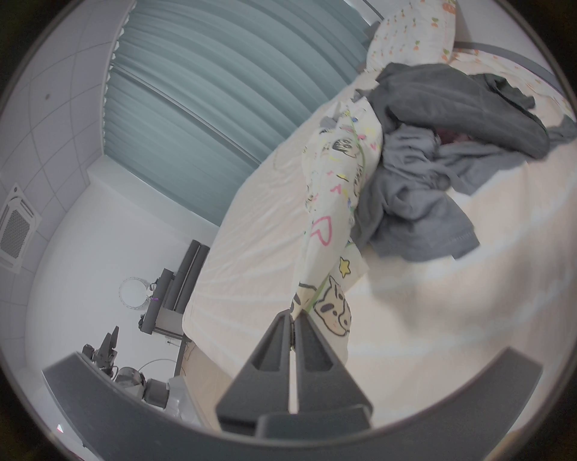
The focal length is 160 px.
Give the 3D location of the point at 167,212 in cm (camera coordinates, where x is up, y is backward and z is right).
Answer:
(30.0, -220.5, -203.0)

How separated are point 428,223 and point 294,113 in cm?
150.7

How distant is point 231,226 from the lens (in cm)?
98.2

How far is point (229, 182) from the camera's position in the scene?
1.949m

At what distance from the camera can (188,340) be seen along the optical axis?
1.873m

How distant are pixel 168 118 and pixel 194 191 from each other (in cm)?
112.6

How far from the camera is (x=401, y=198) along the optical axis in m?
0.166

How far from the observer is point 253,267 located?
44.8 cm

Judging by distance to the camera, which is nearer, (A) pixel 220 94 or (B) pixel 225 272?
(B) pixel 225 272

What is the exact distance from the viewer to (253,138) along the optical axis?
1443mm

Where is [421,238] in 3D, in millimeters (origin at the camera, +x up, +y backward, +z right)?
(-9, -147, 156)

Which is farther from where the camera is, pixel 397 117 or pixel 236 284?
pixel 236 284

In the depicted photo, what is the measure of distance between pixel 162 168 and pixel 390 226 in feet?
8.900

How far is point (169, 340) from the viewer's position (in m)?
1.740

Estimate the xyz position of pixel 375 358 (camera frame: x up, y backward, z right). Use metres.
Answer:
(-0.141, -0.127, 0.097)

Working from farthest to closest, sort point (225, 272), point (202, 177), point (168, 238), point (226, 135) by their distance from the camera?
point (168, 238), point (202, 177), point (226, 135), point (225, 272)

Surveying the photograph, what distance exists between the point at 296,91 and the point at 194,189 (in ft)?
6.266

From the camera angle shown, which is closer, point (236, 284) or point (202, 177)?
point (236, 284)

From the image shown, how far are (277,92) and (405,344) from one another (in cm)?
164.1

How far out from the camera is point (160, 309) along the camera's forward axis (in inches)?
70.77

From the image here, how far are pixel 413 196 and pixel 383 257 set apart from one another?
88 mm

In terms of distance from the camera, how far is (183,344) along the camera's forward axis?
1847 mm

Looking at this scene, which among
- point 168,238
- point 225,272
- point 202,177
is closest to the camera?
point 225,272
